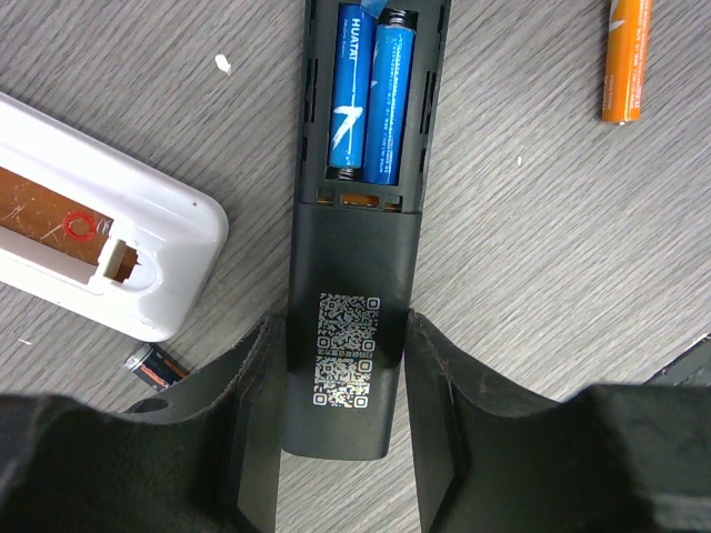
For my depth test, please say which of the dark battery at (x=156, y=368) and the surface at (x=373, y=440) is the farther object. dark battery at (x=156, y=368)
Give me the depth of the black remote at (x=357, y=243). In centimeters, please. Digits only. 13.1
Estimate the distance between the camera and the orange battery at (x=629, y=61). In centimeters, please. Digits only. 12.8
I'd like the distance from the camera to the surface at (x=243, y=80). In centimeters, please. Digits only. 12.8
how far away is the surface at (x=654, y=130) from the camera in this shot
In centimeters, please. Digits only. 14.3
